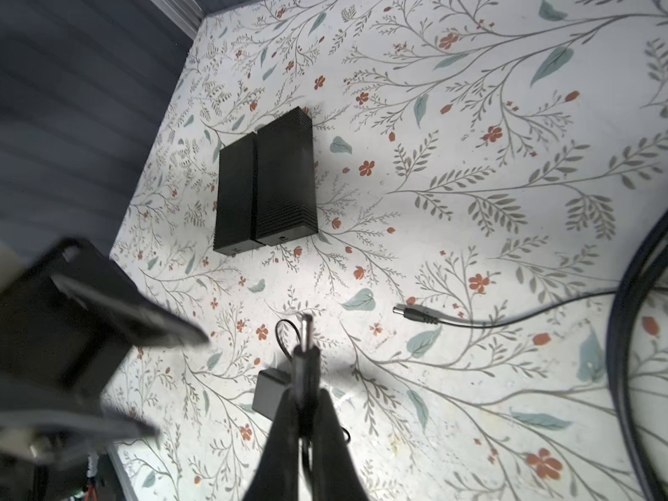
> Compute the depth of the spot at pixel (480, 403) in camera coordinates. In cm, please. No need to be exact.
21 centimeters
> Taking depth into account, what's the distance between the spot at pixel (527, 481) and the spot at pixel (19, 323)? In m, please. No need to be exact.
0.29 meters
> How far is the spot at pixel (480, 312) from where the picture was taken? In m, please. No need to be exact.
0.22 meters
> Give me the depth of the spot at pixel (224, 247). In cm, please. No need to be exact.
33 centimeters
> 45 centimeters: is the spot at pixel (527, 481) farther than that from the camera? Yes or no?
no
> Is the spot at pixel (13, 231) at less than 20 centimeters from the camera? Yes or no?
no
